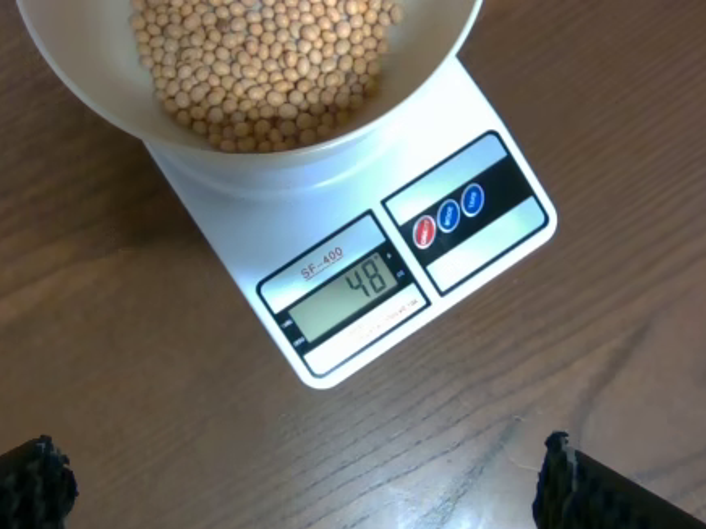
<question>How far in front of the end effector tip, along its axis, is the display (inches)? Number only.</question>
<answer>6.2</answer>
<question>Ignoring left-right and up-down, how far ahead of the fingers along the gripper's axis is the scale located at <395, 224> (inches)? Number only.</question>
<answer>6.8</answer>
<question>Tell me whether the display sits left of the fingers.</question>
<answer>no</answer>
